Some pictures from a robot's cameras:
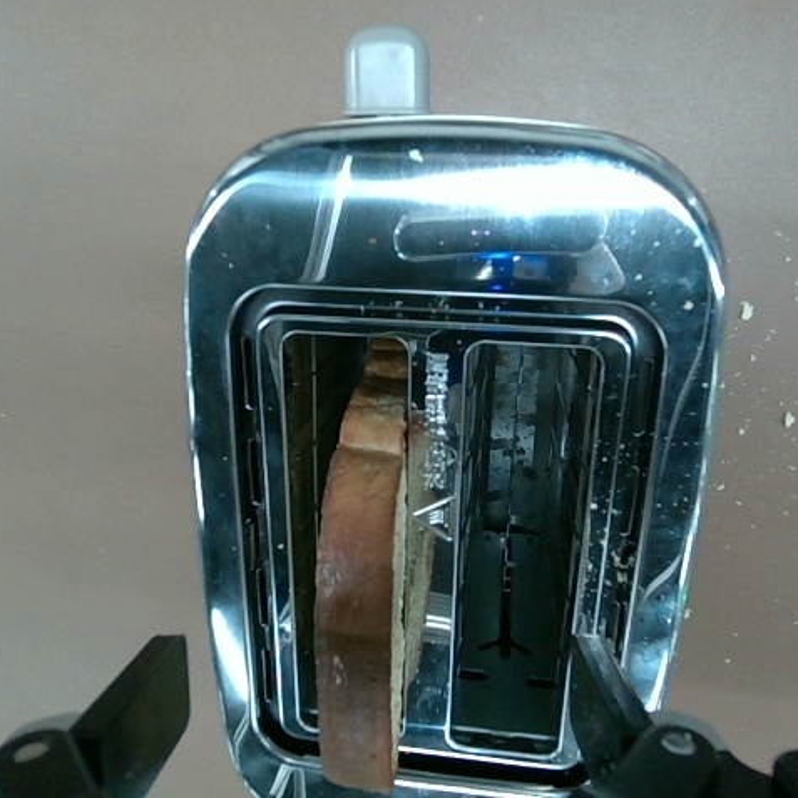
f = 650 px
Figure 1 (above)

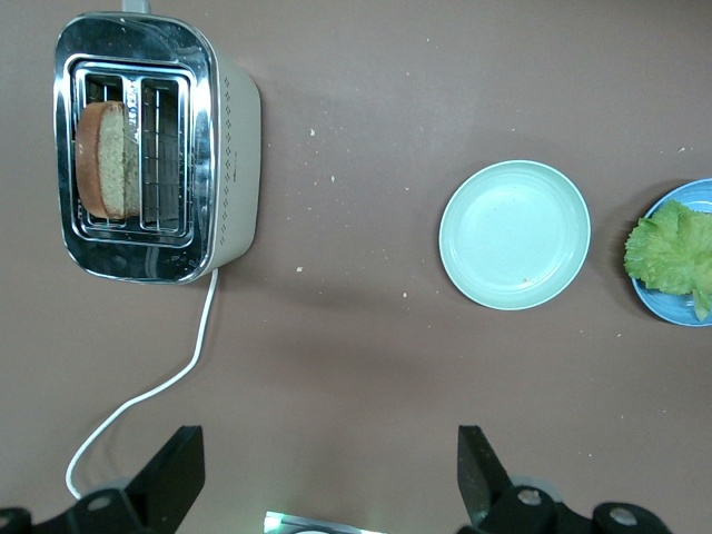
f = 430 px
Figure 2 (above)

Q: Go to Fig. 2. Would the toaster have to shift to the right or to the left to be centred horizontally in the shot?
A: right
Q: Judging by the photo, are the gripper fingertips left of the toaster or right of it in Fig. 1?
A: left
